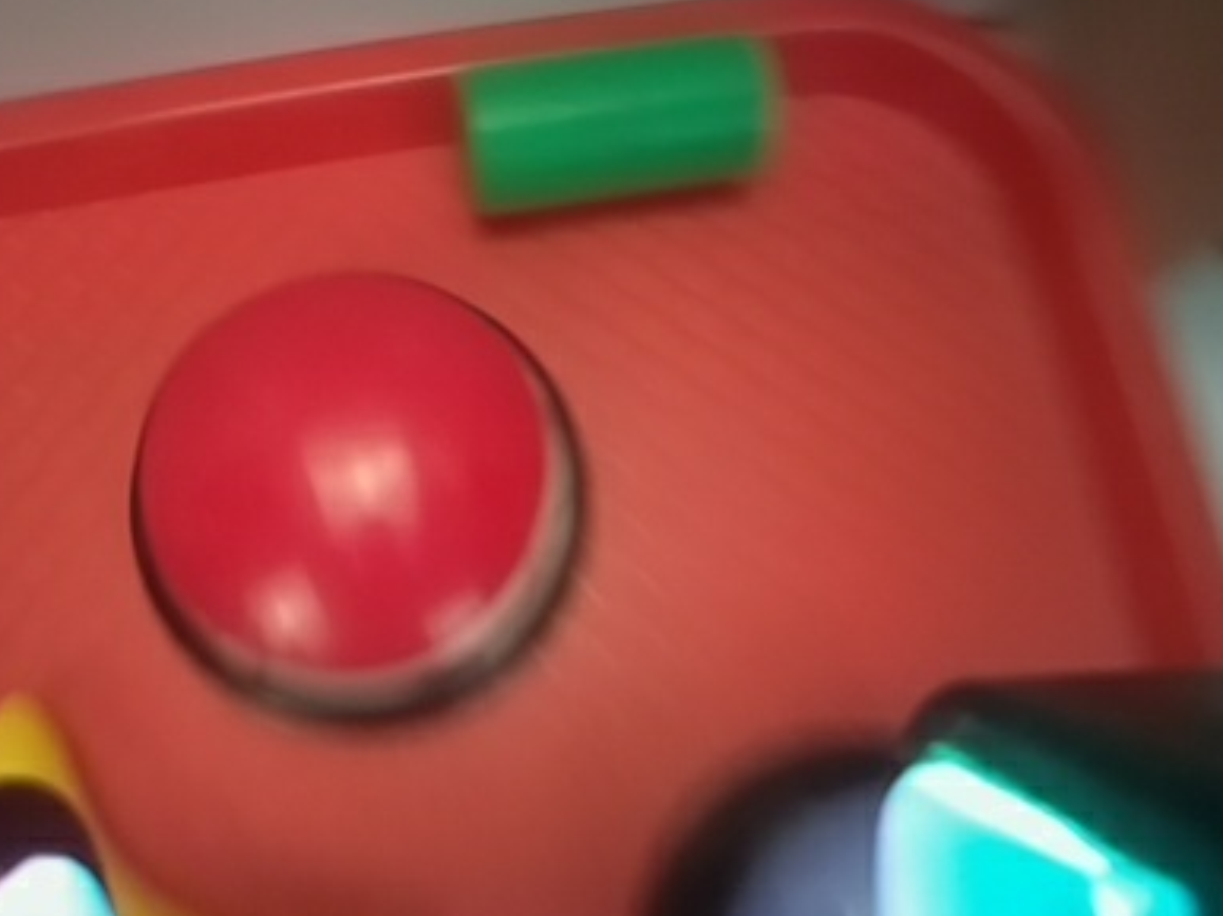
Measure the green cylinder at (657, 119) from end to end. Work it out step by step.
Actual size ≈ 6.1 cm
Edge pixels: (468, 145), (776, 103)
Size in pixels = √((776 - 468)² + (145 - 103)²) = 311 px
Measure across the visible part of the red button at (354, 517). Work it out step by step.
Actual size ≈ 8.1 cm
Edge pixels: (354, 274), (354, 717)
Size in pixels = 717 - 274 = 443 px
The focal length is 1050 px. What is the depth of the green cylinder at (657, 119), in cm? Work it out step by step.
Distance from the camera = focal length × actual size / size in pixels = 1050 × 6.1 / 311 = 20.6 cm
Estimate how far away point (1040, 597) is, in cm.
21.2
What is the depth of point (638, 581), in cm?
20.8
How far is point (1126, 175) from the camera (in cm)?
22.0
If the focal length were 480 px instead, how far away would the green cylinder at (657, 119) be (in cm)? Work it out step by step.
Distance from the camera = focal length × actual size / size in pixels = 480 × 6.1 / 311 = 9.4 cm
